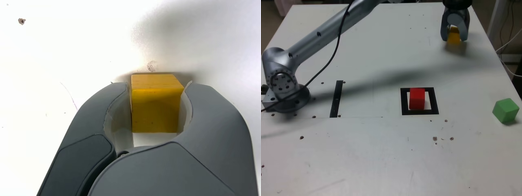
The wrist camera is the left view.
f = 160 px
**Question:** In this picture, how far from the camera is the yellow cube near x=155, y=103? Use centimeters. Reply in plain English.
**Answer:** The distance between the lens and the yellow cube near x=155, y=103 is 11.1 cm.

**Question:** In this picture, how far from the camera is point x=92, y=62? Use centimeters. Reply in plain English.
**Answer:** The distance between the lens and point x=92, y=62 is 15.6 cm.

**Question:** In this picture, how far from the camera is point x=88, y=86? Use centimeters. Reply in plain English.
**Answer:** The distance between the lens and point x=88, y=86 is 16.6 cm.

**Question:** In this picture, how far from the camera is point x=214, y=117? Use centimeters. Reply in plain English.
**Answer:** The distance between the lens and point x=214, y=117 is 7.3 cm.

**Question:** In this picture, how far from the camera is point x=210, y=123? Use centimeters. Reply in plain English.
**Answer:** The distance between the lens and point x=210, y=123 is 7.0 cm.

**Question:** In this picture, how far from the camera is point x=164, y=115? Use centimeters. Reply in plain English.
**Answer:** The distance between the lens and point x=164, y=115 is 11.4 cm.

